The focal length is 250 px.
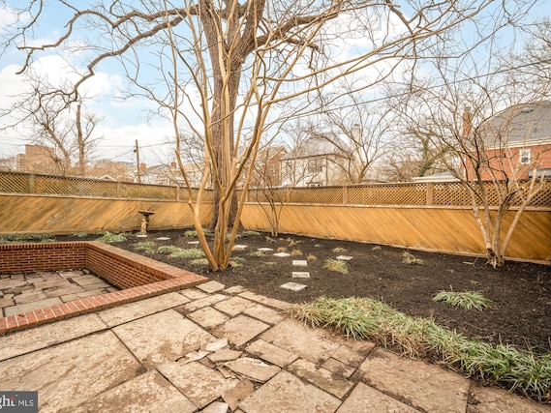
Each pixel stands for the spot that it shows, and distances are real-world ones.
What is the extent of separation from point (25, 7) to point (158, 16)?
389 cm

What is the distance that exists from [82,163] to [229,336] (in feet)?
49.0

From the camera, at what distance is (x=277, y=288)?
2931 mm

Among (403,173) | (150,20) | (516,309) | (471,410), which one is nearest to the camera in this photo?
(471,410)

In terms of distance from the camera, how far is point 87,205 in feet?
24.0

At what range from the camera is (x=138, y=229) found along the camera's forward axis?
8195 millimetres

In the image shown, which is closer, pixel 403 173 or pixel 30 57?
pixel 30 57

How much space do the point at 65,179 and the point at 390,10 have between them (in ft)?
27.6

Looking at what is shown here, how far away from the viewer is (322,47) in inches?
134

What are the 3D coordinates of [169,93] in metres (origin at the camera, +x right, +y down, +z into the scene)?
(-1.50, -1.62, 3.61)

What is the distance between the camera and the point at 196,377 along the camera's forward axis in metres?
1.39

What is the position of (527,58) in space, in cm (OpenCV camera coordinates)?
(415, -244, 403)

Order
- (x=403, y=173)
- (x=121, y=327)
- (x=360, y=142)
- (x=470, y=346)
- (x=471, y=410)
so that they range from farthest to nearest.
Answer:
1. (x=403, y=173)
2. (x=360, y=142)
3. (x=121, y=327)
4. (x=470, y=346)
5. (x=471, y=410)

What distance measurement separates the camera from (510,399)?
4.06 feet

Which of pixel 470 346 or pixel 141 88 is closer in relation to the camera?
pixel 470 346

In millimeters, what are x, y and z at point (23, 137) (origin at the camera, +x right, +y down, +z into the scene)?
(-8964, -2446, 9128)

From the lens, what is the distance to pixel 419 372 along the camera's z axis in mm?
1447

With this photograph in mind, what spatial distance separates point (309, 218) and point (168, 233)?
14.3ft

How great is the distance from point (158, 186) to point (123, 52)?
5.31m

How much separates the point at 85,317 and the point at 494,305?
151 inches

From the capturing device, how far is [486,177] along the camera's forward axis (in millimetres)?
12473

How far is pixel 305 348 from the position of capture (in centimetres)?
168

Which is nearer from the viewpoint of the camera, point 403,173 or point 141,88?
point 141,88
